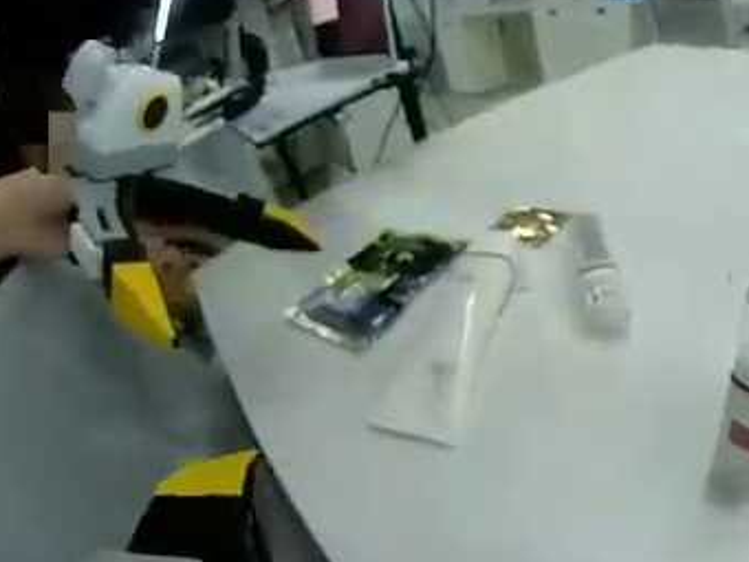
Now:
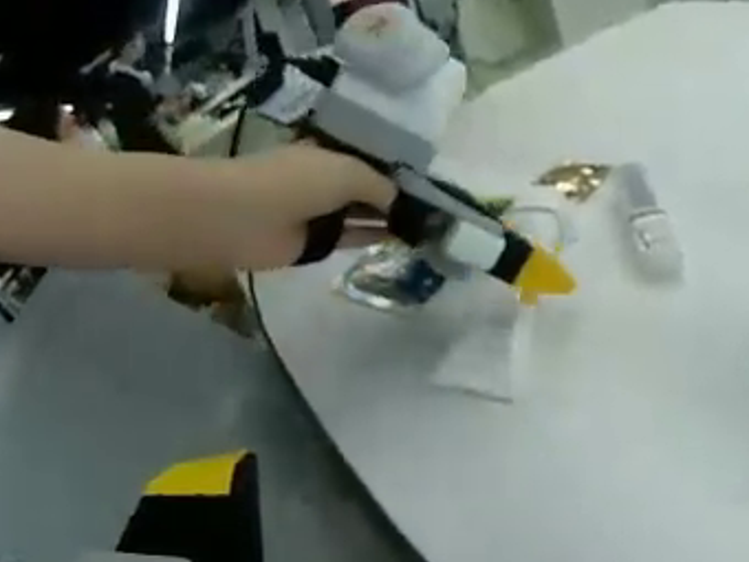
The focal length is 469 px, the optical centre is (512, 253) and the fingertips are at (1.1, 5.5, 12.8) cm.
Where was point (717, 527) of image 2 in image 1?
out of view
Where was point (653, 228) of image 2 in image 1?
[603, 282]
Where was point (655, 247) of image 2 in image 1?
[603, 302]
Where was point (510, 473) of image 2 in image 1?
[445, 519]
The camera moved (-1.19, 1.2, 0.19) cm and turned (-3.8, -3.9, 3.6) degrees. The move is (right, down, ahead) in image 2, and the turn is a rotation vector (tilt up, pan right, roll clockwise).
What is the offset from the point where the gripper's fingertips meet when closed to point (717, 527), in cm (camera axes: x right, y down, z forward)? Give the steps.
Same point in image 1: out of view, so can't triangulate
Depth ≈ 17.2 cm
Right of the camera ≈ 9.4 cm
Down from the camera ≈ 12.5 cm
From the fingertips = (right, down, depth) - fingertips = (9.4, 12.5, 17.2) - (1.1, 5.5, 12.8) = (8.3, 7.0, 4.4) cm
Between the fingers? no
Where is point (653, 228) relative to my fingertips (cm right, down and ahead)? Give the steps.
Same point in image 1: (603, 282)
Lens distortion: too large to triangulate
Depth ≈ 31.4 cm
Right of the camera ≈ 9.8 cm
Down from the camera ≈ -1.7 cm
From the fingertips = (right, down, depth) - fingertips = (9.8, -1.7, 31.4) - (1.1, 5.5, 12.8) = (8.7, -7.2, 18.6) cm
Between the fingers? no
